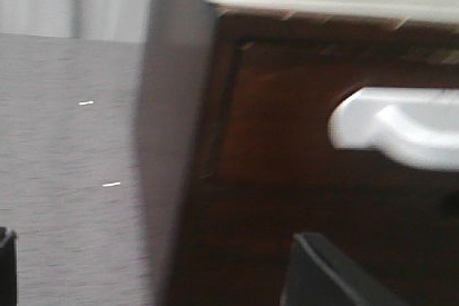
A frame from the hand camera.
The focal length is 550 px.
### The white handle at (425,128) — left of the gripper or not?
nope

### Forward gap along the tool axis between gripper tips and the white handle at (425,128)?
about 15.2 cm

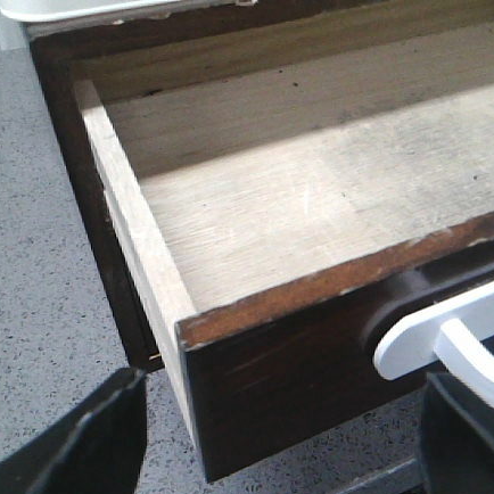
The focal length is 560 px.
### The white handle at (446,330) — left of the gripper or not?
nope

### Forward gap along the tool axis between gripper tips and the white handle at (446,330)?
about 5.1 cm

